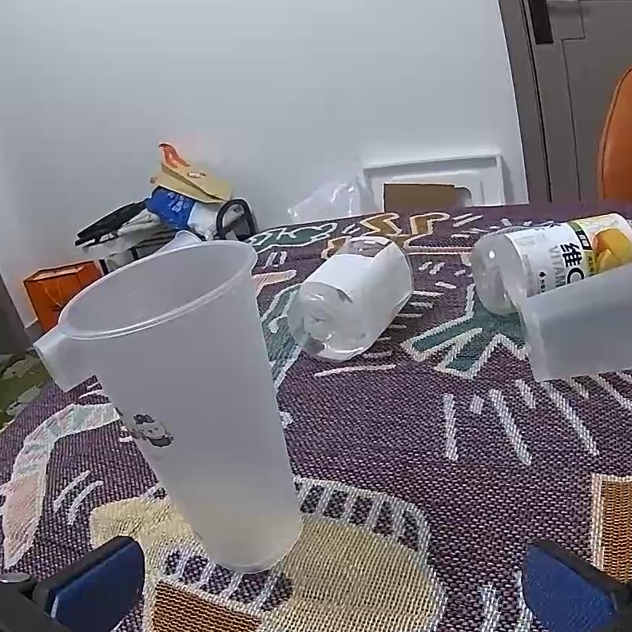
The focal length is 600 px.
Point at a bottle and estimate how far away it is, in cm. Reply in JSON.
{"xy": [344, 305], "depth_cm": 42.6}
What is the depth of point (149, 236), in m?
2.130
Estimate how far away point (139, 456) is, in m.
0.413
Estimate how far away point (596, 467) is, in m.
0.299
